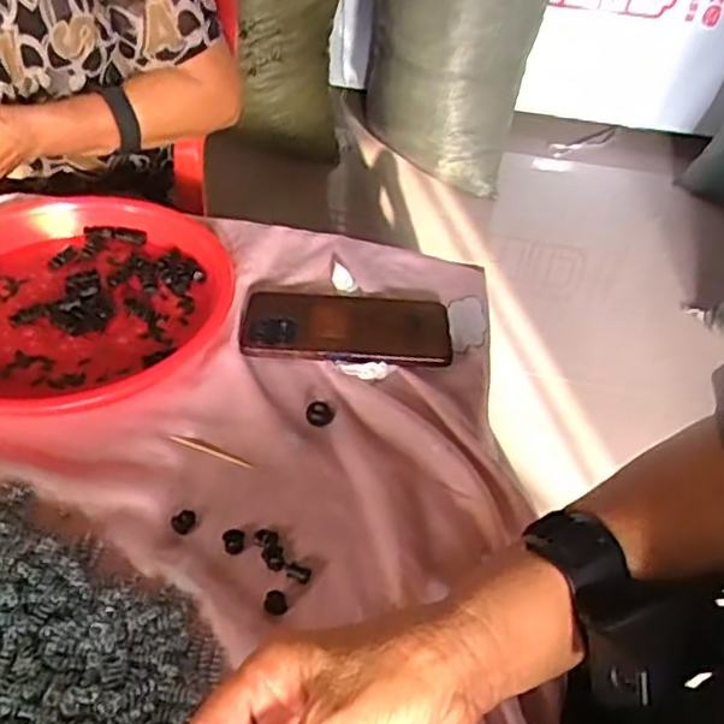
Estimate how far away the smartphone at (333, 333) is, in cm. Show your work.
Edges: (240, 321), (450, 337)
Real size across the line of sight ≈ 17.0 cm
Size in pixels = √((450 − 240)² + (337 − 321)²) = 211 px
Focal length ≈ 720 px
Distance from the camera = focal length × real size ÷ size in pixels = 720 × 17.0 ÷ 211 = 58.0 cm
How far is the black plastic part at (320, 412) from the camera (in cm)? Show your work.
Edges: (305, 414), (335, 414)
Real size across the line of sight ≈ 2.2 cm
Size in pixels = 335 − 305 = 30 px
Distance from the camera = focal length × real size ÷ size in pixels = 720 × 2.2 ÷ 30 = 52.8 cm
